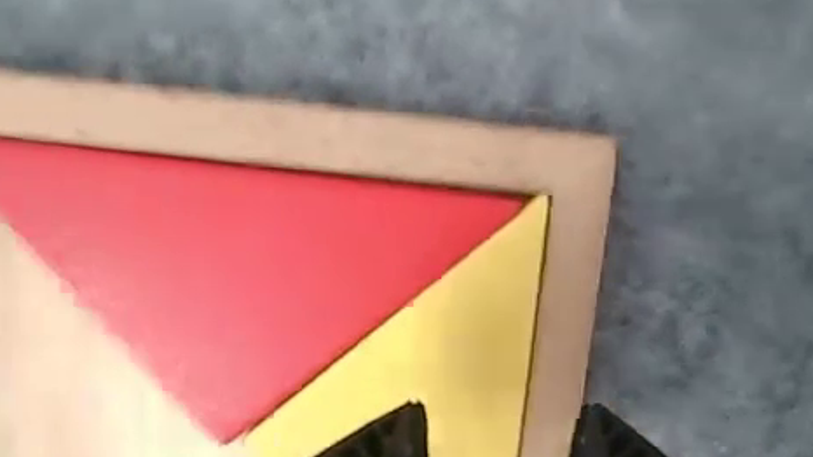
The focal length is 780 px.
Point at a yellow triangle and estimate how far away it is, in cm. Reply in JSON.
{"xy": [470, 379], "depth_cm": 13.6}
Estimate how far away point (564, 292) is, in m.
0.132
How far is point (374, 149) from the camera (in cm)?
12.6
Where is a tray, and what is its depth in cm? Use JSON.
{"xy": [573, 323], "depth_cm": 13.4}
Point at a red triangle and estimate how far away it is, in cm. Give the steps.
Location: (245, 264)
Edges: (197, 420), (226, 165)
Size in pixels = sqrt((226 - 197)**2 + (420 - 165)**2) = 257 px
Actual size ~ 4.4 cm
Distance = focal length * actual size / size in pixels = 780 * 4.4 / 257 = 13.4 cm
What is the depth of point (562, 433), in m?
0.138
